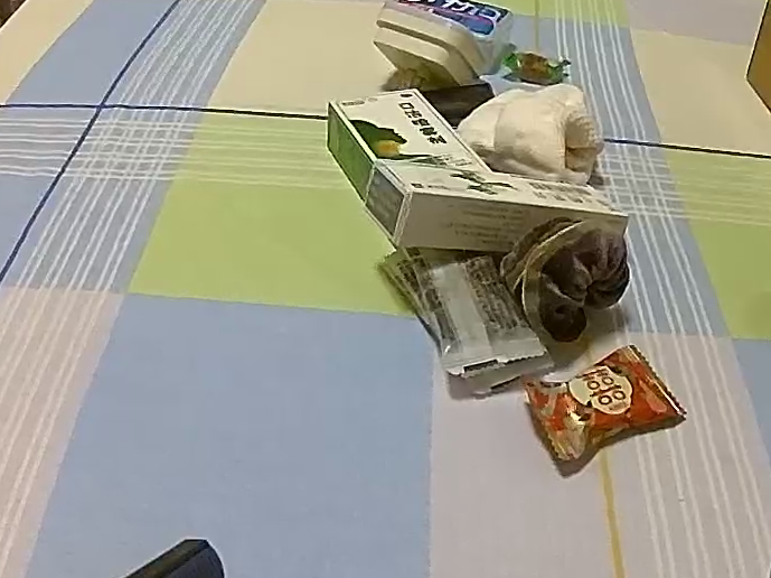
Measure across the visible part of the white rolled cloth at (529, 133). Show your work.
True span ≈ 8.0 cm
Opposite edges: (458, 133), (600, 133)
Span in the image = 600 − 458 = 142 px
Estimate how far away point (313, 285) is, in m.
0.39
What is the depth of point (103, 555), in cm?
27.2
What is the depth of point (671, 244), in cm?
44.7
